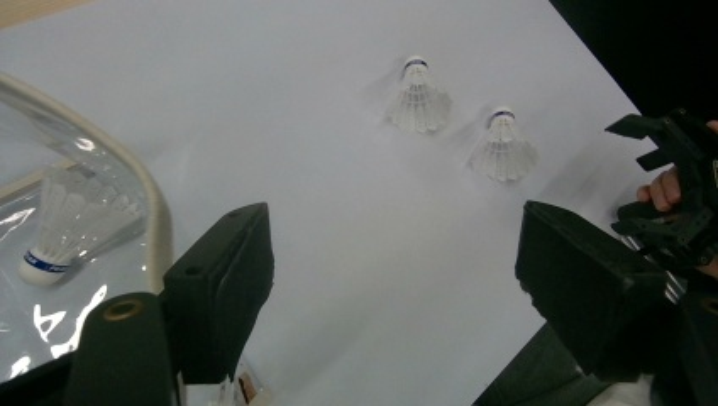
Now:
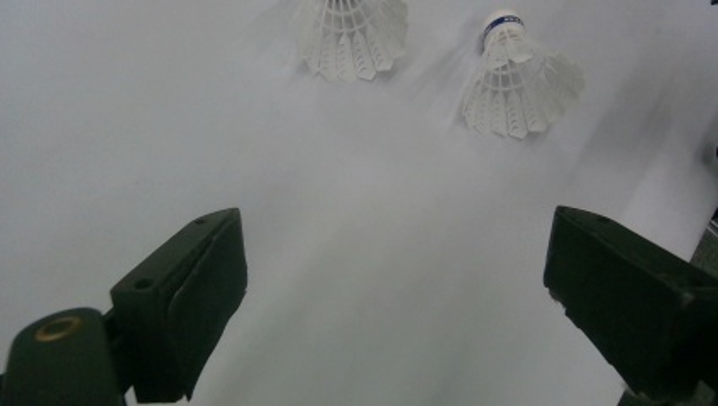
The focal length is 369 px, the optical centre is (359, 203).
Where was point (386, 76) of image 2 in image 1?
[432, 132]
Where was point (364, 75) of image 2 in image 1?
[420, 129]
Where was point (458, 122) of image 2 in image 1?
[467, 166]
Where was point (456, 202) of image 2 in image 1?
[459, 210]
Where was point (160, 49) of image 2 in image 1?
[314, 97]
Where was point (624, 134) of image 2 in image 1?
[565, 190]
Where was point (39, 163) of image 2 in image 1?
[251, 148]
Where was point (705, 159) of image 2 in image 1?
[612, 215]
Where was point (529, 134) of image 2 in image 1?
[507, 180]
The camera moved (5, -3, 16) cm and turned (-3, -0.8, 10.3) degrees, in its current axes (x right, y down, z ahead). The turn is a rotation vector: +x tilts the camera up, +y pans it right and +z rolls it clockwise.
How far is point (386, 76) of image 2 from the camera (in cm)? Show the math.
Same point in image 1: (432, 132)
Lens distortion: small
Corrected for the turn = (432, 132) rotated by (3, 0.8, -10.3) degrees = (422, 99)
Shift in x = 422 - 386 = 36 px
Pixels from centre = 422 - 359 = 63 px
Depth = (focal length * move right - pixels from centre * move ahead) / shift = (369 * 5 - 63 * 16) / 36 = (1845 - 1008) / 36 = 837 / 36 = 23.2 cm
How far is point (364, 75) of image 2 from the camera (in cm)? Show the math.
Same point in image 1: (420, 129)
Lens distortion: small
Corrected for the turn = (420, 129) rotated by (3, 0.8, -10.3) degrees = (410, 98)
Shift in x = 410 - 364 = 46 px
Pixels from centre = 410 - 359 = 51 px
Depth = (focal length * move right - pixels from centre * move ahead) / shift = (369 * 5 - 51 * 16) / 46 = (1845 - 816) / 46 = 1029 / 46 = 22.4 cm
